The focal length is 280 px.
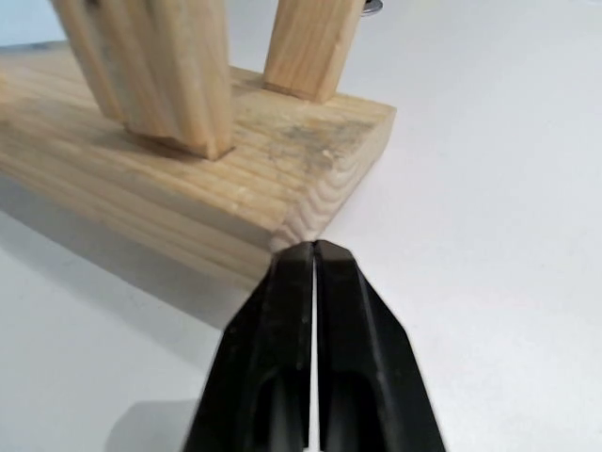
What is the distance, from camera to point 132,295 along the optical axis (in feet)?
0.448

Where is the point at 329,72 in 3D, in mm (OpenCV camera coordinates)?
(14, -96, 163)

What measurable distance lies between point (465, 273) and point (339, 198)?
2.77 inches

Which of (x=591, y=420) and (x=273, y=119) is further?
(x=273, y=119)

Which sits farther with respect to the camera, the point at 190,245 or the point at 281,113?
the point at 281,113

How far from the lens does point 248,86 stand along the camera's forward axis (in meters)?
0.181

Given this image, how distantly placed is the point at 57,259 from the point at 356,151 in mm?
164

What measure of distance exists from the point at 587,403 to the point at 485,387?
0.036 metres

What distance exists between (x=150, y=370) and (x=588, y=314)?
186 millimetres

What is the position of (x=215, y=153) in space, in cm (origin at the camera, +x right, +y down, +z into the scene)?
(-3.4, -3.4, 11.0)

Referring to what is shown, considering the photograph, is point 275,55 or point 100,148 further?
point 275,55

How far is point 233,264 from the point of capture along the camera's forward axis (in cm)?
10.8

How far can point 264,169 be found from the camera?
0.362ft

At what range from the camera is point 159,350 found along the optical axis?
120mm

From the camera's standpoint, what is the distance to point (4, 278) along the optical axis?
0.472ft

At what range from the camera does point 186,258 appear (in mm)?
121

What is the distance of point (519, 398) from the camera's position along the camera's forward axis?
105mm

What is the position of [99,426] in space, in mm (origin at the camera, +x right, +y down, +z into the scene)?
(-76, 69, 105)

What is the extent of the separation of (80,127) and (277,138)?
84 mm

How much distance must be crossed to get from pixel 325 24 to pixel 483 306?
161 millimetres

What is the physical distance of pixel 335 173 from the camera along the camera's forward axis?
121 mm
